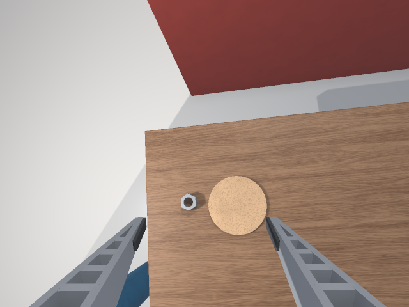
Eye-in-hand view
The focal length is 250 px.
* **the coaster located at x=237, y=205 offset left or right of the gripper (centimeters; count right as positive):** +5.5
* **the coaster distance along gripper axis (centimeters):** 26.3
